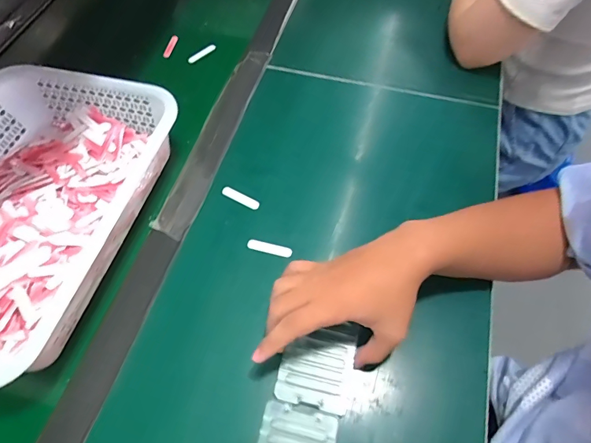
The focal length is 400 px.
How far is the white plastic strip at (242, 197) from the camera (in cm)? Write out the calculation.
Opposite edges: (222, 189), (259, 207)
True span ≈ 5.1 cm
Span in the image = sqrt((259 - 222)^2 + (207 - 189)^2) = 41 px
Depth = focal length * true span / span in the image = 400 * 5.1 / 41 = 49.8 cm
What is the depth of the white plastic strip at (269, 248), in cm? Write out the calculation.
Opposite edges: (247, 243), (291, 254)
True span ≈ 5.3 cm
Span in the image = sqrt((291 - 247)^2 + (254 - 243)^2) = 45 px
Depth = focal length * true span / span in the image = 400 * 5.3 / 45 = 47.1 cm
